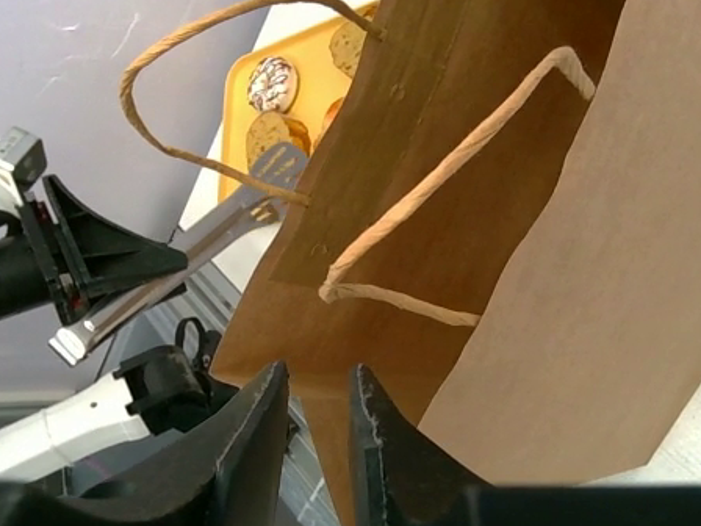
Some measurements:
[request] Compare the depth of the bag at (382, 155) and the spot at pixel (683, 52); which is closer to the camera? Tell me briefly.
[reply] The spot at pixel (683, 52), I think.
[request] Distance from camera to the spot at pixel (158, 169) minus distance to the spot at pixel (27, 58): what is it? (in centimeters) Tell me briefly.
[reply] By about 16.6 cm.
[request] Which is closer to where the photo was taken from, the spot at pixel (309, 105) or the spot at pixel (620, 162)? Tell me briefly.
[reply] Should be the spot at pixel (620, 162).
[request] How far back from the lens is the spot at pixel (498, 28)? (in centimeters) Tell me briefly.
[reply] I'd estimate 29.0 cm.
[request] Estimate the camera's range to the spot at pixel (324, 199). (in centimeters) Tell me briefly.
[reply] Around 27.1 cm.
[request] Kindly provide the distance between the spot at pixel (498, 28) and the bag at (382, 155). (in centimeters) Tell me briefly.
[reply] About 8.1 cm, straight-line.
